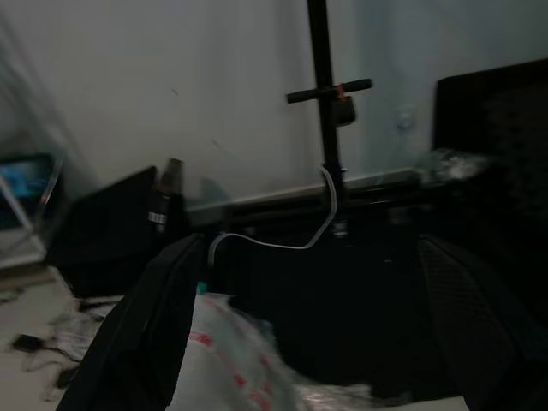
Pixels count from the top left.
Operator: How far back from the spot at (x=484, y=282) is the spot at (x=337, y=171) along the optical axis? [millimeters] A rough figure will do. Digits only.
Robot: 1082
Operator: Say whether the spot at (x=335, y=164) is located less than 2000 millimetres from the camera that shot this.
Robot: yep
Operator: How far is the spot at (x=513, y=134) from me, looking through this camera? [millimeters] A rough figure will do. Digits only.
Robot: 1062
